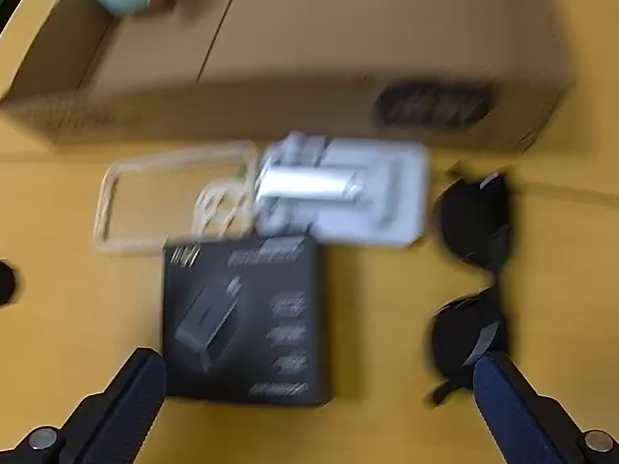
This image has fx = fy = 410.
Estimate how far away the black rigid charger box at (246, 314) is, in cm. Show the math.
Physical size ≈ 10.3 cm
Opposite edges: (246, 235), (246, 404)
Size in the image = 404 - 235 = 169 px
Distance = focal length * physical size / size in the image = 410 * 10.3 / 169 = 25.0 cm
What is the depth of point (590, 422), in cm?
20.5
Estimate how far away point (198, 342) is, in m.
0.24
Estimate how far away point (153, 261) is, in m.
0.31
